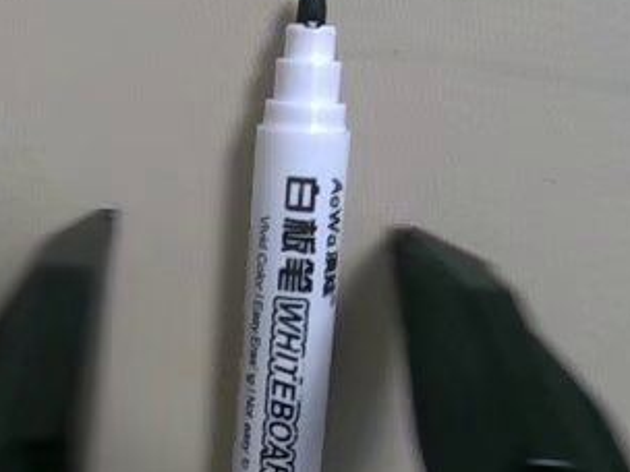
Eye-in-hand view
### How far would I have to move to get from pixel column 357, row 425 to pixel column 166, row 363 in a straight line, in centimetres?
3

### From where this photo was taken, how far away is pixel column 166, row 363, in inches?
5

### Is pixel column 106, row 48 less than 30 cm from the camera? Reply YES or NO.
YES.

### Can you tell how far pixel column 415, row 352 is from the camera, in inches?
4

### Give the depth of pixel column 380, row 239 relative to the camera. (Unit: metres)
0.13

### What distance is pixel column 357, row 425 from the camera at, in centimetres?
13

